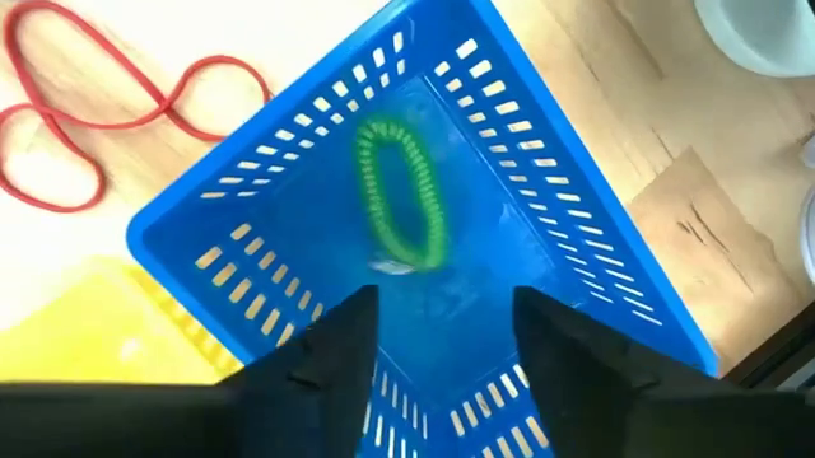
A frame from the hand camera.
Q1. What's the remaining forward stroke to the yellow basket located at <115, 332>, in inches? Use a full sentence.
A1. The approach depth from the fingertips to the yellow basket located at <115, 332> is about 0.4 inches.

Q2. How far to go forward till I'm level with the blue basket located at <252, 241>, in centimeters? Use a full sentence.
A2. The forward offset of the blue basket located at <252, 241> from the gripper's fingertips along the gripper's axis is 4.7 centimeters.

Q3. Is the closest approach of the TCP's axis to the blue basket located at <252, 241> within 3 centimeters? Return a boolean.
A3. False

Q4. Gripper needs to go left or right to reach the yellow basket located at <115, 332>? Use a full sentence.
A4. Horizontally, the yellow basket located at <115, 332> is offset from the gripper to the left.

